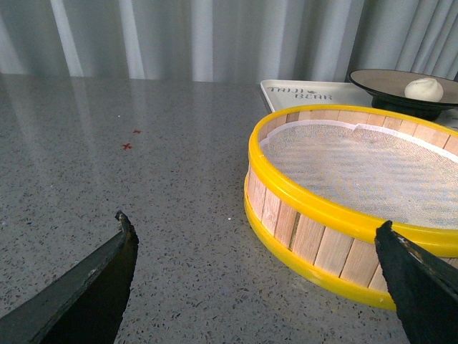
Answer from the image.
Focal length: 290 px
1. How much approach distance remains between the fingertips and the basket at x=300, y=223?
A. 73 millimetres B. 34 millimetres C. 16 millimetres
A
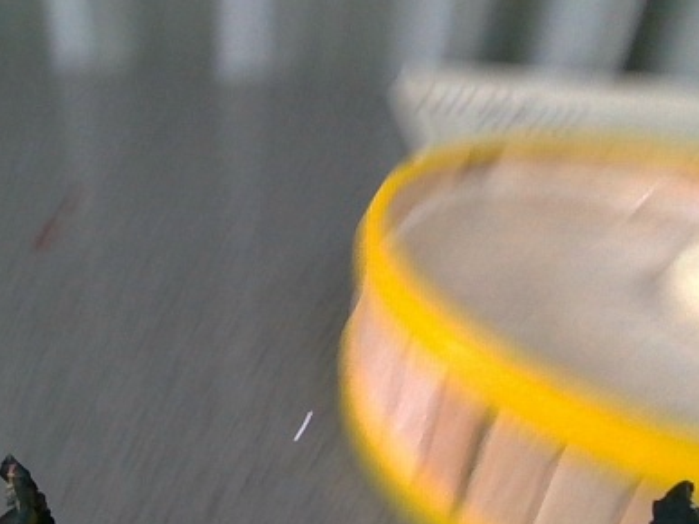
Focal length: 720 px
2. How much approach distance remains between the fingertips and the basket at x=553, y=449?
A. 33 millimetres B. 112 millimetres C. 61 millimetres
C
